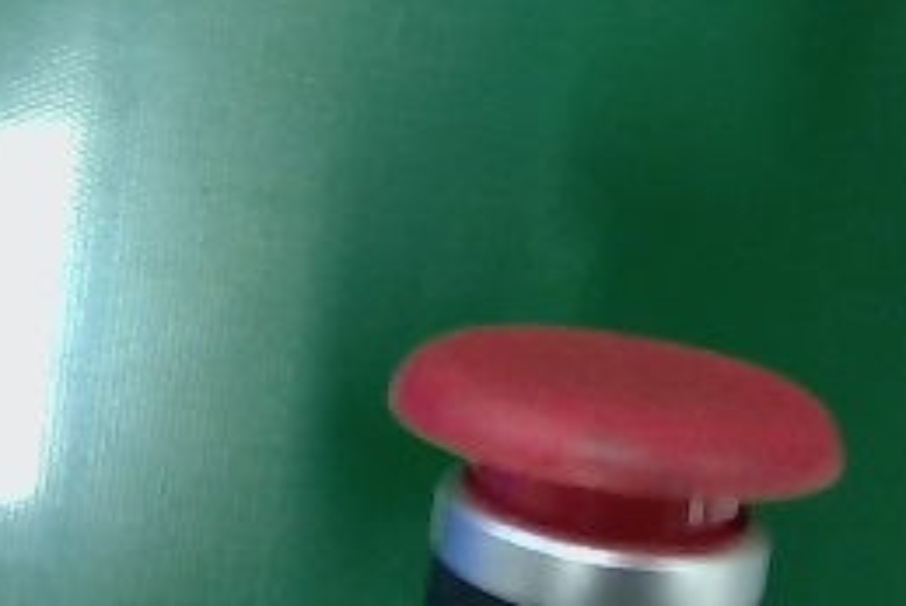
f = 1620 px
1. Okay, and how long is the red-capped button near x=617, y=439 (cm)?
About 4.1 centimetres.
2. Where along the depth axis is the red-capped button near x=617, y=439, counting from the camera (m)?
About 0.141 metres.
